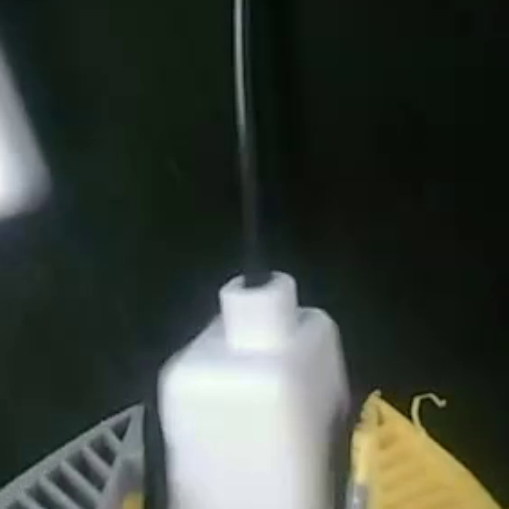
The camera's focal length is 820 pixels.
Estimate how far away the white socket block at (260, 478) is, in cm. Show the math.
Physical span ≈ 2.5 cm
Opposite edges: (169, 481), (335, 477)
Span in the image = sqrt((335 - 169)^2 + (481 - 477)^2) = 166 px
Depth = focal length * physical span / span in the image = 820 * 2.5 / 166 = 12.3 cm
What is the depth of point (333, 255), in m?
0.13
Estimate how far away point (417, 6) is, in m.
0.12
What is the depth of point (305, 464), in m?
0.12
